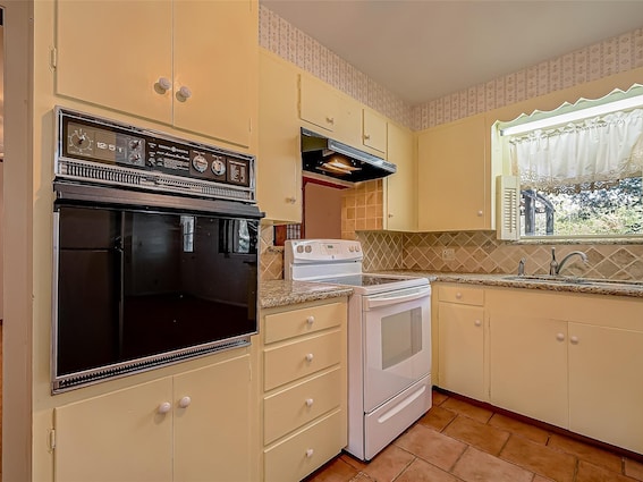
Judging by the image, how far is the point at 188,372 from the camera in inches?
43.1

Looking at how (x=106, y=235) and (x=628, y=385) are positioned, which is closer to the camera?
(x=106, y=235)

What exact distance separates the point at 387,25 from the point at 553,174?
1699mm

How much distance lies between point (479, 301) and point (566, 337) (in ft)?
1.68

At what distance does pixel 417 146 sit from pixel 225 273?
93.3 inches

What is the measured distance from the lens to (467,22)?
201 cm

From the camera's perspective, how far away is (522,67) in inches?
98.8

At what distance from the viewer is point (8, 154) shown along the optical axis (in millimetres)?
958

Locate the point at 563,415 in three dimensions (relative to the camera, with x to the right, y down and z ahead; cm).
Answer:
(146, 105, 191)

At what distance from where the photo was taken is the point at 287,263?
2.10 metres

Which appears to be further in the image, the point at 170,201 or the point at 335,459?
the point at 335,459

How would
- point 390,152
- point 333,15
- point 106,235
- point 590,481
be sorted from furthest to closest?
point 390,152 → point 333,15 → point 590,481 → point 106,235

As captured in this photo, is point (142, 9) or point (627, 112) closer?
point (142, 9)

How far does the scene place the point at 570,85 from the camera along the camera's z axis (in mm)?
2331

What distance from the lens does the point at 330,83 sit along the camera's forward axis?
2372mm

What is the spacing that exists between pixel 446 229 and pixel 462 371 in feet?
3.75

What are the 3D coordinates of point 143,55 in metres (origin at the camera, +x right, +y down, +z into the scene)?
(-0.58, -0.60, 1.01)

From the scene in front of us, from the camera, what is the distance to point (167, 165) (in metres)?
1.06

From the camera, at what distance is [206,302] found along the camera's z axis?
1.12 m

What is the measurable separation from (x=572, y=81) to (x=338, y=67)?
1722 mm

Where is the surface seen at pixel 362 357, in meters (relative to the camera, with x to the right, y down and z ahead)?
(0.22, 0.62, 1.67)

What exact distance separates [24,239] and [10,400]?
0.50m

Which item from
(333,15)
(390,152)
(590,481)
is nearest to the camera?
(590,481)
